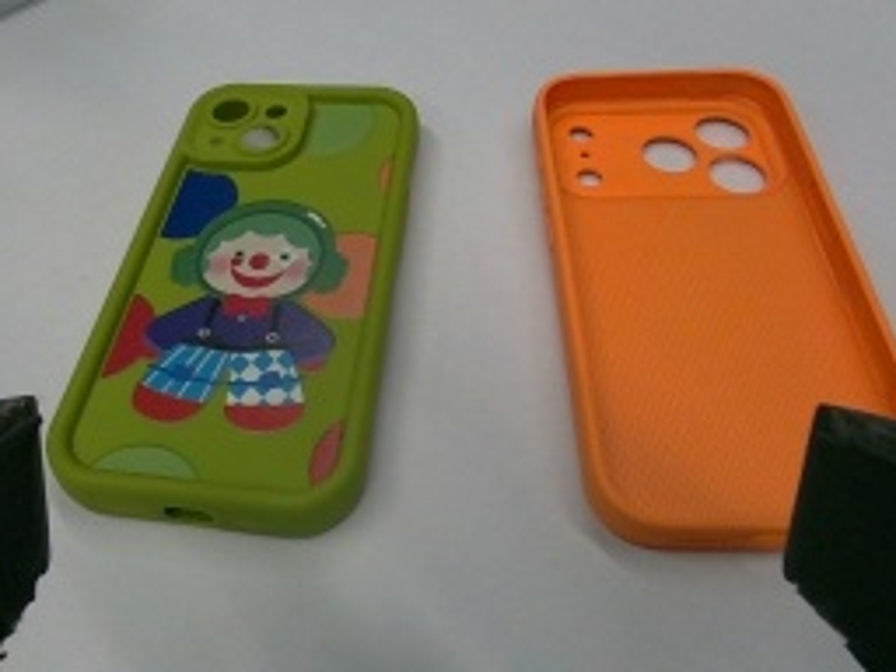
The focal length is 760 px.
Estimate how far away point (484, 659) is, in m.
0.152
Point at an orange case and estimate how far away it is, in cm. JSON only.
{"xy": [722, 320], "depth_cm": 19.4}
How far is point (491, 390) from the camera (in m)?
0.190
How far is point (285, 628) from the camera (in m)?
0.160
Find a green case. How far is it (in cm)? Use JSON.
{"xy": [211, 421], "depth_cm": 17.9}
